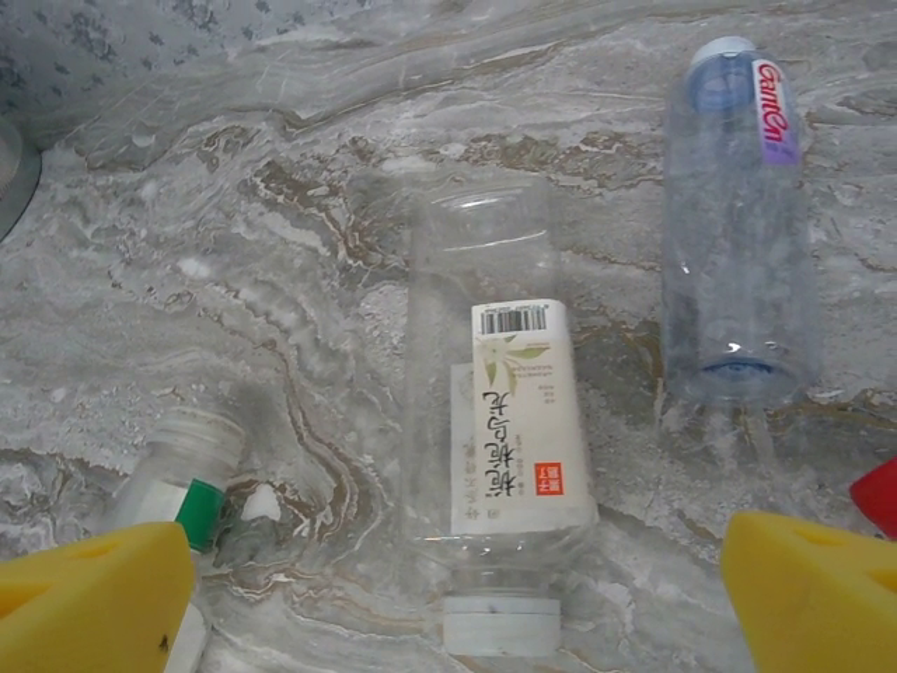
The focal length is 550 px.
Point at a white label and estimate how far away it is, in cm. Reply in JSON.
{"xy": [519, 447], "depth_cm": 19.1}
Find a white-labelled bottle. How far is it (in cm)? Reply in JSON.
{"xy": [499, 508], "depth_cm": 18.3}
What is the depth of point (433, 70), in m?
0.39
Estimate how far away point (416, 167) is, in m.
0.35
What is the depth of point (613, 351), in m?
0.25
